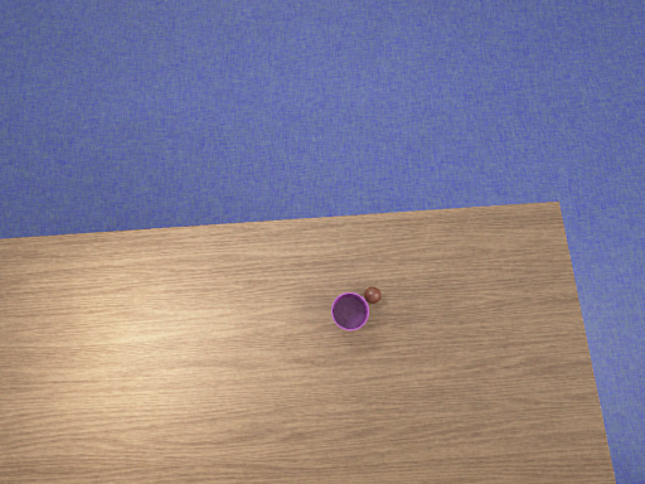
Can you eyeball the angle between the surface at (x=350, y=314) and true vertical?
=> 90°
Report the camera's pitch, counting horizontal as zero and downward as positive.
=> 77°
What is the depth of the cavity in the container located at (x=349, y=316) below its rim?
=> 7.6 cm
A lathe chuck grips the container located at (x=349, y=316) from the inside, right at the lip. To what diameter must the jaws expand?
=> 8.1 cm
